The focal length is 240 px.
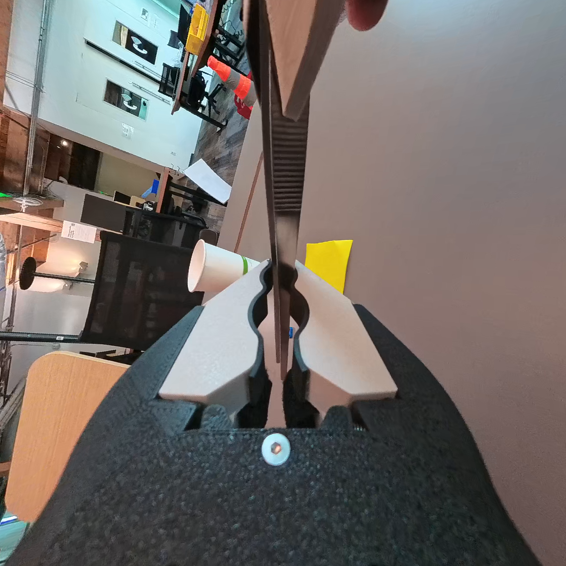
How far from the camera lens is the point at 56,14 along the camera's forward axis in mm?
4307

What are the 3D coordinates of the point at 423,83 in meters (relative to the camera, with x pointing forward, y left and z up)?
(0.226, -0.131, 0.187)

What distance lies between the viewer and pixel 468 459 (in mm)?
52

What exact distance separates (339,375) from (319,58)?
0.296 feet

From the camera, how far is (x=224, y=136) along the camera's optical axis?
151.92 inches

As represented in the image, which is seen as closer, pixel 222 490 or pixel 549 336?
pixel 222 490

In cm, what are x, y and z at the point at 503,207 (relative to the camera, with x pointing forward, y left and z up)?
(16.1, -14.7, 5.0)

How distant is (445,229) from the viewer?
0.620 feet

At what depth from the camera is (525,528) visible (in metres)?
0.130

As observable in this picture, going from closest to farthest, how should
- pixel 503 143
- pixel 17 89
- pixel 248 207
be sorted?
pixel 503 143 < pixel 248 207 < pixel 17 89

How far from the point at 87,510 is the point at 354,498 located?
4.7cm

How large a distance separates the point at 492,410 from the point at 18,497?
2.413 ft

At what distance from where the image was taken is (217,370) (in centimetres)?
7.0

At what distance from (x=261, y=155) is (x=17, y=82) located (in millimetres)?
6785

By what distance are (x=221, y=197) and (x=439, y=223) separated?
2.288 m

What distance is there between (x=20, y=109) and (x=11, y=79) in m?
0.428

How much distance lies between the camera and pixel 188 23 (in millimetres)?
3075

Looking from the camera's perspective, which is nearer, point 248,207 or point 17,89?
point 248,207

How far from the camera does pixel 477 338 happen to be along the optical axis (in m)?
0.161

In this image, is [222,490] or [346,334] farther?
[346,334]

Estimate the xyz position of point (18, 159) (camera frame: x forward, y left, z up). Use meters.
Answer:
(4.680, 5.219, 2.429)

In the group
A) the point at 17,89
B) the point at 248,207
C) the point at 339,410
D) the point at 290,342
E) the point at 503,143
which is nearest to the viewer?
the point at 339,410

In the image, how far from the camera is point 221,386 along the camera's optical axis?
0.065 meters
